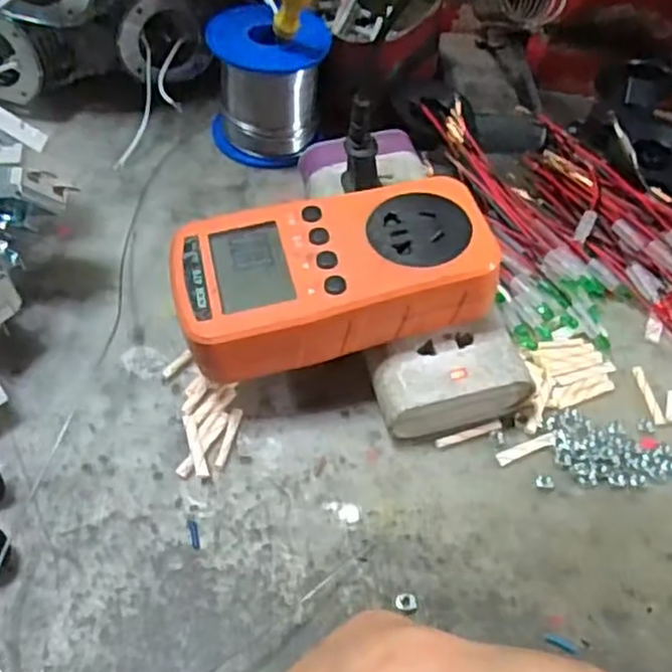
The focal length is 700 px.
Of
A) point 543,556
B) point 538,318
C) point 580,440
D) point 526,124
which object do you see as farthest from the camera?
point 526,124

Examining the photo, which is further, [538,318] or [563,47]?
[563,47]

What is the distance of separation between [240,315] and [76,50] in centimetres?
25.8

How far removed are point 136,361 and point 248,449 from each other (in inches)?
2.66

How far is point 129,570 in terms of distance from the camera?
25.2 cm

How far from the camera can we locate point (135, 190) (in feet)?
1.25

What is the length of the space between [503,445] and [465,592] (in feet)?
0.22

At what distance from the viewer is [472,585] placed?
0.26m

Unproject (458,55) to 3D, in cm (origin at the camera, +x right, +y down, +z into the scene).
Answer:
(8.0, -18.4, 45.8)

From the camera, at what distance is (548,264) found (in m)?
0.34

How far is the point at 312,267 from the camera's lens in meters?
0.27

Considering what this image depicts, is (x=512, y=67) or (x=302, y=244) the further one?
(x=512, y=67)

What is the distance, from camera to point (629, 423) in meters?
0.31

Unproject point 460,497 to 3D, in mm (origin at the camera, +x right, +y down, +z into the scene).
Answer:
(50, 65, 280)

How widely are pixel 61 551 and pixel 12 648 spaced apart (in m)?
0.03

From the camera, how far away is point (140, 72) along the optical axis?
15.97 inches

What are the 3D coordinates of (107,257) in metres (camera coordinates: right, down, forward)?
(-0.115, -0.040, 0.350)

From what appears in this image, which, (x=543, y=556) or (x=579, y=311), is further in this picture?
(x=579, y=311)

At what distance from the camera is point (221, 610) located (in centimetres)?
24.6

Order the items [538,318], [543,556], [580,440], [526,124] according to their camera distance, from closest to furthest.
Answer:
[543,556] → [580,440] → [538,318] → [526,124]

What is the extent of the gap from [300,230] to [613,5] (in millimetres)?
276

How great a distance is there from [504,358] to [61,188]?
201 mm

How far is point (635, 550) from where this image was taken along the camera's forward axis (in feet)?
0.89
